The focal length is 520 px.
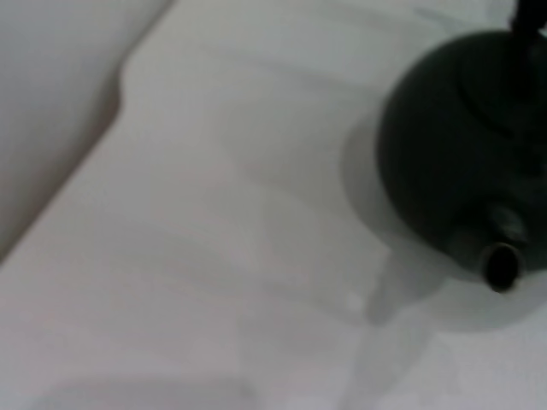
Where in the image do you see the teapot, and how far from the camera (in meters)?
(461, 154), 0.235 meters

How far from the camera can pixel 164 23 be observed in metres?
0.40

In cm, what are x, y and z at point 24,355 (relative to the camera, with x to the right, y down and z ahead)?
(-12.2, 7.5, 26.4)

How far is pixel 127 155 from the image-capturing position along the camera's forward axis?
33.1cm

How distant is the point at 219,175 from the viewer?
0.32 m

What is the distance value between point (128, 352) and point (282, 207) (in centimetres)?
11.7

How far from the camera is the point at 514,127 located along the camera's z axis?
22.8cm

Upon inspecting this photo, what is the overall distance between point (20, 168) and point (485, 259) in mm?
270

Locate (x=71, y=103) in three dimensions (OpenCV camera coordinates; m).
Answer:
(-0.131, -0.069, 0.350)

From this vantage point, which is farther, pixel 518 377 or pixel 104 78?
pixel 104 78

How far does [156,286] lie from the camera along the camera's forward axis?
0.931ft

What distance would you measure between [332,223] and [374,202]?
3.0 centimetres

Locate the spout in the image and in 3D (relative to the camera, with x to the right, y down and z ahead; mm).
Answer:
[502,266], at (90, 23, 201)

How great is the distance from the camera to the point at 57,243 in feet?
0.98

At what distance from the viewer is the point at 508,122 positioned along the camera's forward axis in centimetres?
22.9

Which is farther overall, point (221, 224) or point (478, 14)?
point (478, 14)

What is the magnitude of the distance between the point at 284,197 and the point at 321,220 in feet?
0.09

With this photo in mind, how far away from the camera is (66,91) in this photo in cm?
34.2
